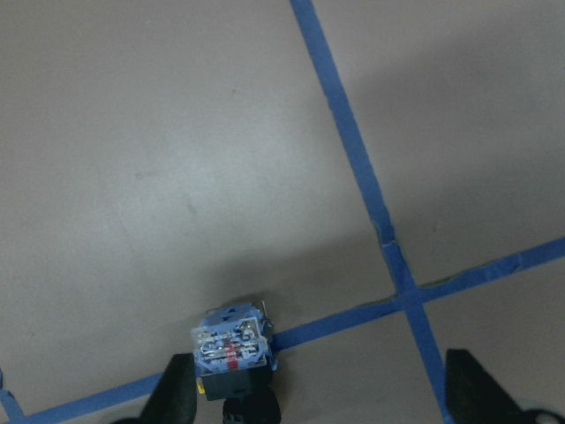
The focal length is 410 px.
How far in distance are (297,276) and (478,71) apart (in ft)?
0.442

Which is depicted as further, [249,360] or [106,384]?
[106,384]

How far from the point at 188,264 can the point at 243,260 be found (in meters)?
0.030

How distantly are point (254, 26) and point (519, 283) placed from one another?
0.185 meters

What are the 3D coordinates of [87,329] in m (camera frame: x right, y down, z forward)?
(-0.110, 0.064, 0.228)

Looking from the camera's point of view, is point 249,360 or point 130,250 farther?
point 130,250

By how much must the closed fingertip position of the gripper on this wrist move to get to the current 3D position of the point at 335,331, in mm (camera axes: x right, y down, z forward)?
(15, 6, 59)

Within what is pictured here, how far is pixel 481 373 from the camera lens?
125 mm

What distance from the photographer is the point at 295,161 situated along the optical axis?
0.680ft

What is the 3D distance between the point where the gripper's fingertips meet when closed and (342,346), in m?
0.064

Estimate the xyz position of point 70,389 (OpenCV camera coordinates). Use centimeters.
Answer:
(-12.3, 10.1, 23.4)

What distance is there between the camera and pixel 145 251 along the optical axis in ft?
0.720

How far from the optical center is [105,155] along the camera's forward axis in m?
0.213

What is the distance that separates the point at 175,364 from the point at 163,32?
6.15 inches

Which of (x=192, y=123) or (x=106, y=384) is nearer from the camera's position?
(x=192, y=123)

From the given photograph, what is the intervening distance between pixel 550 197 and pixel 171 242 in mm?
194

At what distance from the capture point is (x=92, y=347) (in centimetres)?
23.0

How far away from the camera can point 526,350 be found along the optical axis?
21.4 centimetres

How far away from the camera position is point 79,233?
22.0cm

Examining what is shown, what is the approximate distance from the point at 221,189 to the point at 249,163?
20 mm

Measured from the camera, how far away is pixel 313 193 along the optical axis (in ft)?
0.686

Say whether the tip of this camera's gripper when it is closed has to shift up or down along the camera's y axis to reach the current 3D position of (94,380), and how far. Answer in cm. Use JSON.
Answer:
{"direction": "down", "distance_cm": 3.7}

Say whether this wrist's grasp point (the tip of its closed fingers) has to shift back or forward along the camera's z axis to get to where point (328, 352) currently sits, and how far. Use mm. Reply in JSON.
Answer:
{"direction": "forward", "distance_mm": 61}

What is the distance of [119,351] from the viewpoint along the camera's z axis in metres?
0.229

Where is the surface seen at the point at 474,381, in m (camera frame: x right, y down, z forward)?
(0.056, 0.050, 0.121)
